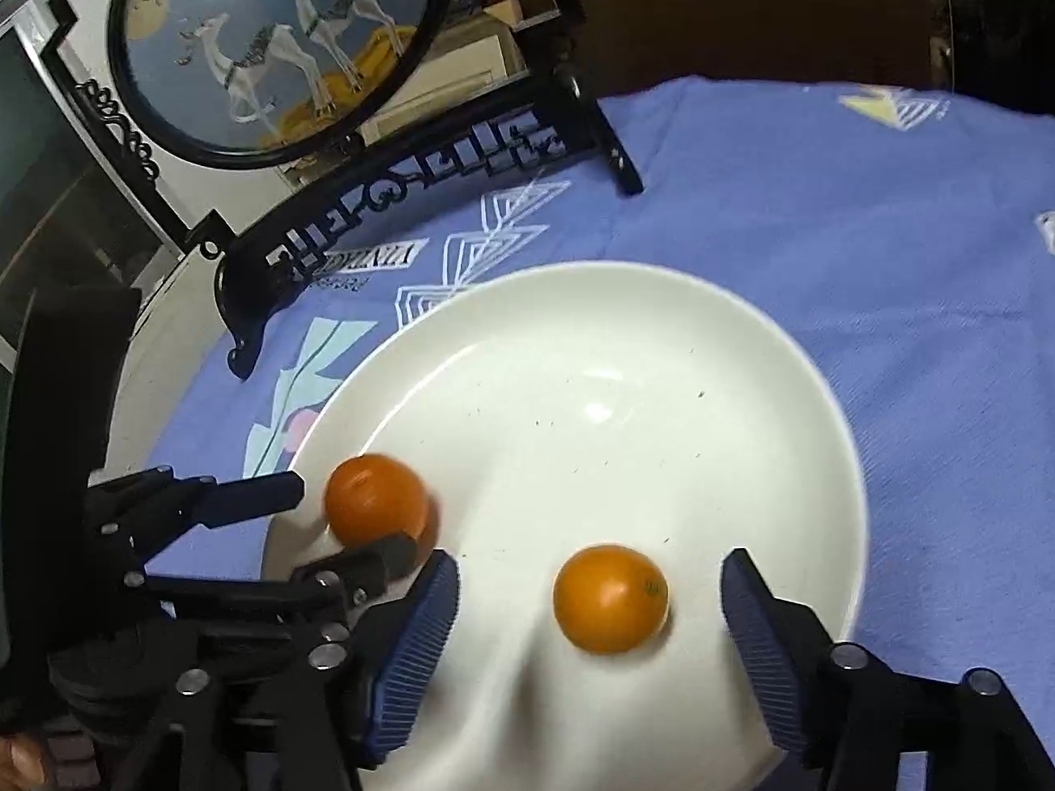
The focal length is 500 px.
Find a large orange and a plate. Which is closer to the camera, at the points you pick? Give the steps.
Large orange: pixel (609, 593), depth ≈ 13.9 cm
Plate: pixel (568, 407), depth ≈ 22.5 cm
Comparison: 13.9 < 22.5
Closer: large orange
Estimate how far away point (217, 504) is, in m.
0.16
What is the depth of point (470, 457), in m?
0.23
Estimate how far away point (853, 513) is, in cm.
13.6
